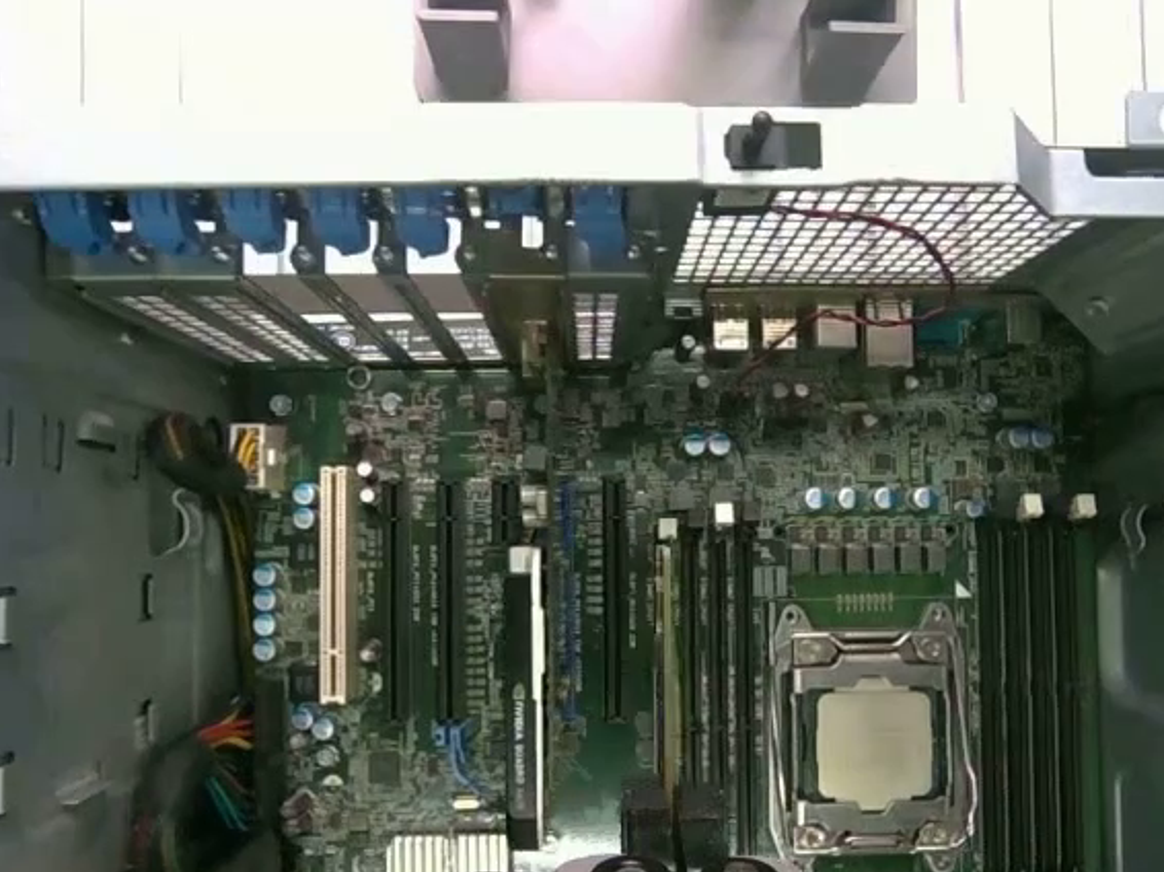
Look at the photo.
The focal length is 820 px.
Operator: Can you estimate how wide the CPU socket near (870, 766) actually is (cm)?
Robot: ~7.4 cm
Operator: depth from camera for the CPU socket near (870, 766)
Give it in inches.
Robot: ~11.9 in
